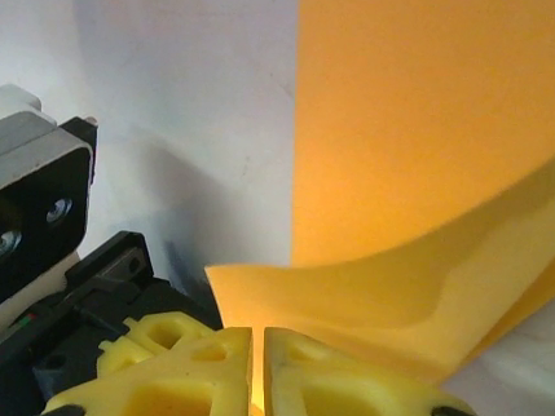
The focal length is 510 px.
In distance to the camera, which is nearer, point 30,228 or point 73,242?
point 30,228

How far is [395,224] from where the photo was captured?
106mm

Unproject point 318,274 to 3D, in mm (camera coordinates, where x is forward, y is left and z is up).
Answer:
(133, -10, -17)

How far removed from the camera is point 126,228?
0.268m

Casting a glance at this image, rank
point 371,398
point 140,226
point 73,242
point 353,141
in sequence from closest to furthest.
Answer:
1. point 371,398
2. point 353,141
3. point 73,242
4. point 140,226

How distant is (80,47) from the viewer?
0.251 metres

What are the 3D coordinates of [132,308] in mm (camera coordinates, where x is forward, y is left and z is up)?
(166, 47, -33)

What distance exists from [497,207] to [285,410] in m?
0.048

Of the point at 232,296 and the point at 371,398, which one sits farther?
the point at 232,296

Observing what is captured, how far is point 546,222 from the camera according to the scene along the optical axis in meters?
0.080

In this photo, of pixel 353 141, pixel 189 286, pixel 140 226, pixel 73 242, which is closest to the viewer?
pixel 353 141

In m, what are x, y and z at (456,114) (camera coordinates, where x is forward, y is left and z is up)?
(0.087, -0.030, 0.016)

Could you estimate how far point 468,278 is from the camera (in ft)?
0.310

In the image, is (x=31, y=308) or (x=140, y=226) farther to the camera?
(x=140, y=226)

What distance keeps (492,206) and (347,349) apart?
0.191ft

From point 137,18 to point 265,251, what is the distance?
0.102 m

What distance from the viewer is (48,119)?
139 millimetres

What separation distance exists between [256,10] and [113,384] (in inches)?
3.66

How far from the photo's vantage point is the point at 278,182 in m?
0.138

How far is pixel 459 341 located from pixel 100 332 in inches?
4.27

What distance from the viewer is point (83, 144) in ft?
0.451

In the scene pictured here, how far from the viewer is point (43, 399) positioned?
6.09 inches

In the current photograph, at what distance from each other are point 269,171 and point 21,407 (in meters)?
0.101
